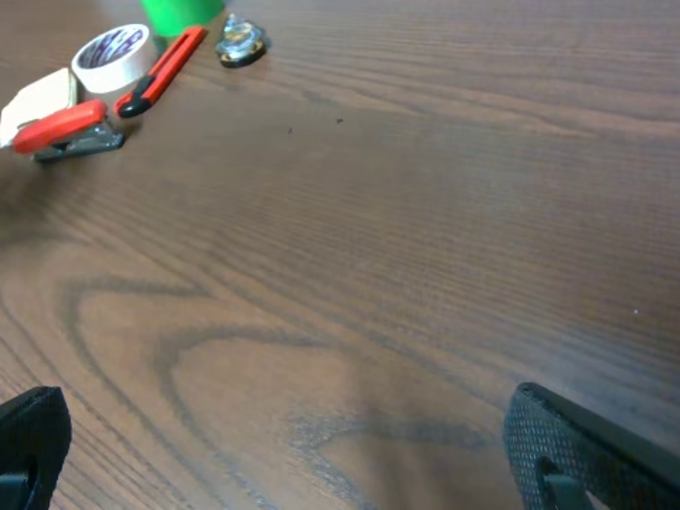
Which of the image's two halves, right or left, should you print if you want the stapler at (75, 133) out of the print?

right

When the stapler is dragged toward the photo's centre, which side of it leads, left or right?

right

